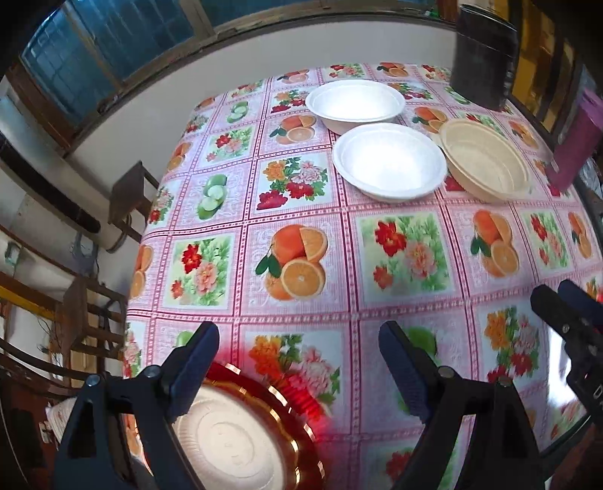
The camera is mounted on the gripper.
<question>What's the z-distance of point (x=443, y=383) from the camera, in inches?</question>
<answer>2.4 in</answer>
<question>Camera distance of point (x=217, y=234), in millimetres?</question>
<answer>290 mm</answer>
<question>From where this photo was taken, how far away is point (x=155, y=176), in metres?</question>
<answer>1.414 m</answer>
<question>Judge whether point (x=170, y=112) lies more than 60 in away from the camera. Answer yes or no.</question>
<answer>no</answer>
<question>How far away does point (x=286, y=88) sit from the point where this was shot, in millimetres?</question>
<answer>421 mm</answer>
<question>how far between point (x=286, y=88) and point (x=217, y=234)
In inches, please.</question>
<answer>15.3 in</answer>
